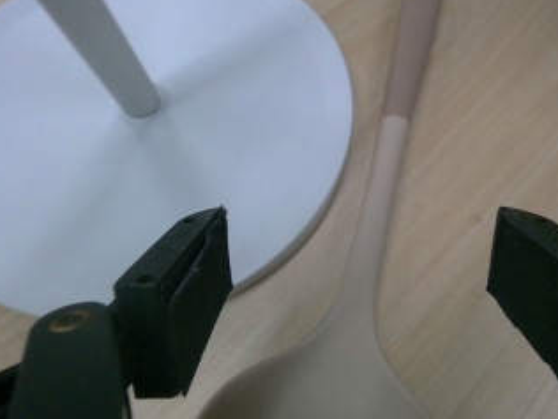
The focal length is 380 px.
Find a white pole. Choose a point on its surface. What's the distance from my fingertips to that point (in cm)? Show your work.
Where the fingertips would meet: at (355, 232), depth ≈ 11.4 cm
White pole: at (82, 16), depth ≈ 13.2 cm
Forward = object depth - fingertip depth = 13.2 - 11.4 = 1.8 cm
Right of the fingertips ≈ -9.3 cm
Down from the fingertips ≈ -7.3 cm
Straight-line distance = sqrt(forward^2 + right^2 + down^2) = sqrt(1.8^2 + (-9.3)^2 + (-7.3)^2) = 12.0 cm
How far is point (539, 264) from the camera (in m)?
0.080
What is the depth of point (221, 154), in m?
0.181
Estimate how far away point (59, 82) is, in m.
0.191
